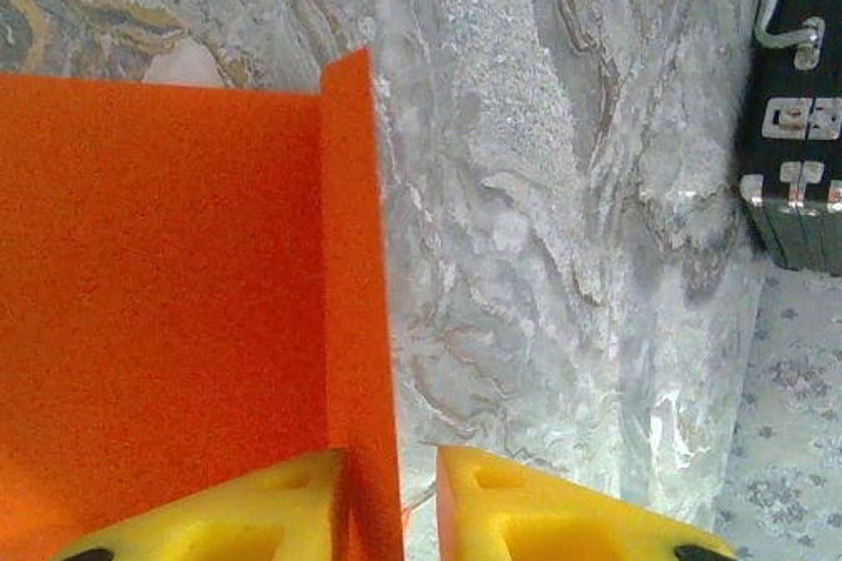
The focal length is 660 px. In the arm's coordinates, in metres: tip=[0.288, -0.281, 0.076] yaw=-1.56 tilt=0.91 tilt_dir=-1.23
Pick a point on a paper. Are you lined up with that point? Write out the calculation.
Paper: pixel (90, 303)
Where the gripper would land if lowered vertically: (171, 383)
Gap right in the picture ≈ -0.014 m
Gap up in the picture ≈ 0.019 m
Picture right, in the arm's axes = (cos(yaw), sin(yaw)) = (cos(-1.56), sin(-1.56)) = (0.011, -1.000)
Picture up, in the arm's axes = (-sin(yaw), cos(yaw)) = (1.000, 0.011)
Move = gap right × picture right + gap up × picture up = -0.014 × (0.011, -1.000) + 0.019 × (1.000, 0.011) = (0.019, 0.014) m
Target = tip + move = (0.288, -0.281) + (0.019, 0.014) = (0.307, -0.267) m
Length of the move = √(0.019² + 0.014²) = 0.024 m
Lined up (within 0.02 m)? 0.024 ≥ 0.02, so no
